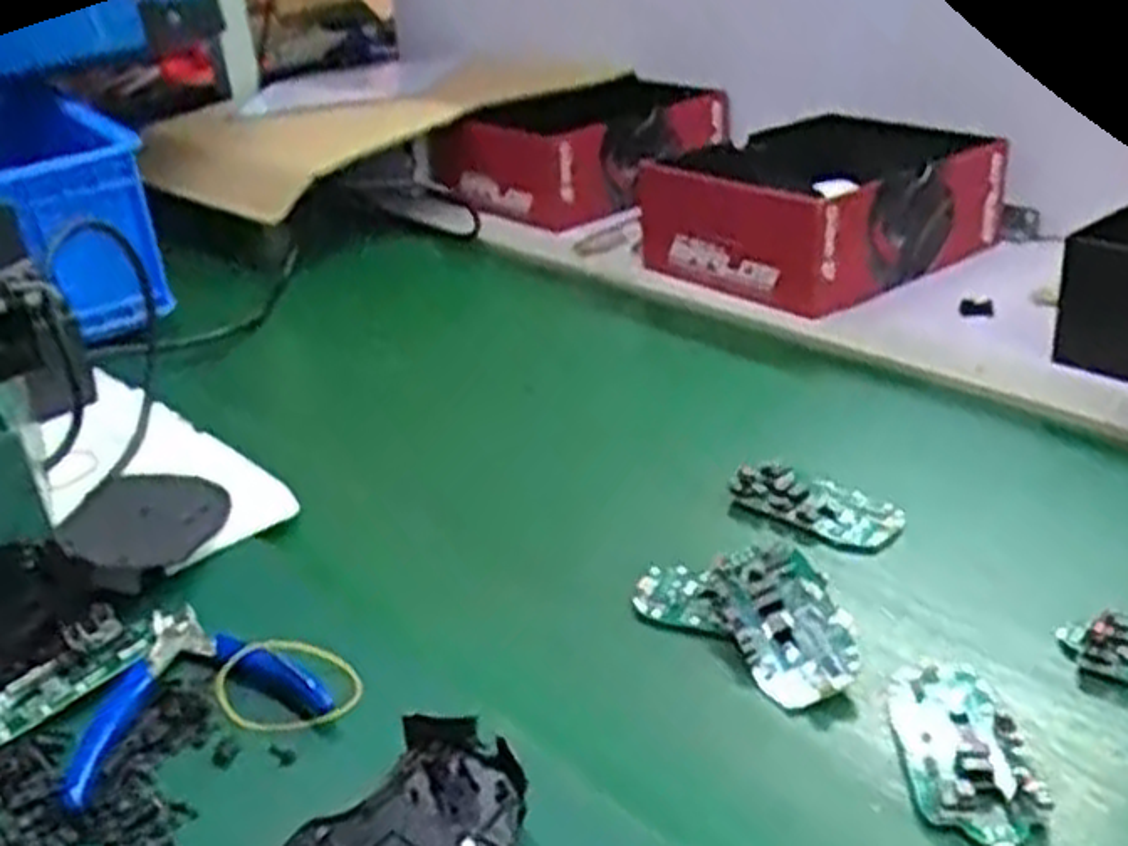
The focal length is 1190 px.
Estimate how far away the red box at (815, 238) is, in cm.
97.2
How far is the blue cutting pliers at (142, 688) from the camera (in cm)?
53.0
